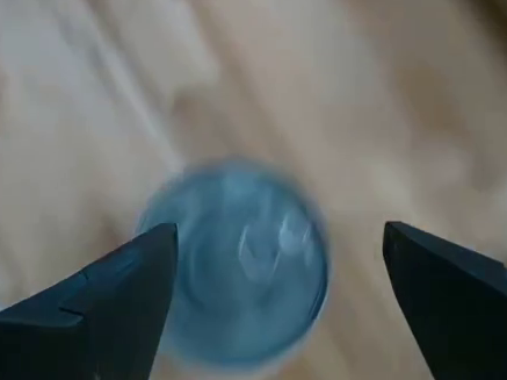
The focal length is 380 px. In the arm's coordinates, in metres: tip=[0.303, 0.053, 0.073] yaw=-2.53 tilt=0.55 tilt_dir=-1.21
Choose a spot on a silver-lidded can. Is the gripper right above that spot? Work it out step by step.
Silver-lidded can: at (252, 271)
Where the gripper would land: (246, 237)
Offset right in the picture ~ 0.003 m
Offset up in the picture ~ -0.017 m
Picture right, in the arm's axes = (cos(yaw), sin(yaw)) = (cos(-2.53), sin(-2.53)) = (-0.819, -0.574)
Picture up, in the arm's axes = (-sin(yaw), cos(yaw)) = (0.574, -0.819)
Move = offset right * picture right + offset up * picture up = 0.003 * (-0.819, -0.574) + (-0.017) * (0.574, -0.819) = (-0.012, 0.012) m
Goal = tip + move = (0.303, 0.053) + (-0.012, 0.012) = (0.291, 0.065) m
Length of the move = sqrt((-0.012)**2 + 0.012**2) = 0.017 m
Lined up (within 0.02 m)? 0.017 < 0.02, so yes
